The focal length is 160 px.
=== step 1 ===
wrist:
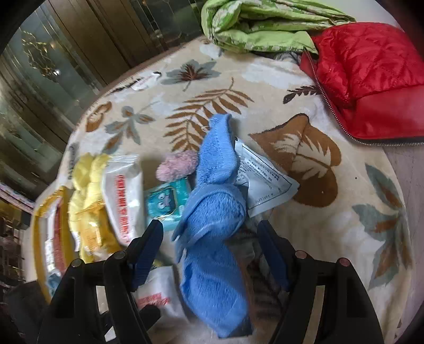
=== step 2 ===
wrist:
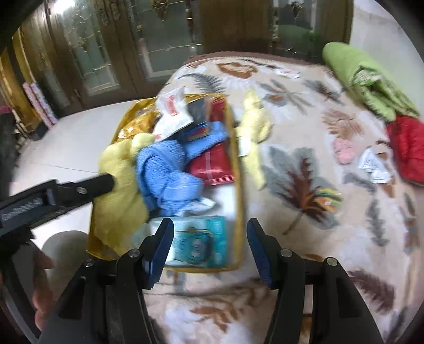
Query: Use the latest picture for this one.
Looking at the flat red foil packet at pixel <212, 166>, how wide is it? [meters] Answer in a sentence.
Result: My estimate is 0.056 m.
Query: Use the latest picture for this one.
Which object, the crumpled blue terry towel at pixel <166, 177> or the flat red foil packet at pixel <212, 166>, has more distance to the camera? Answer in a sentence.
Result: I'd go with the flat red foil packet.
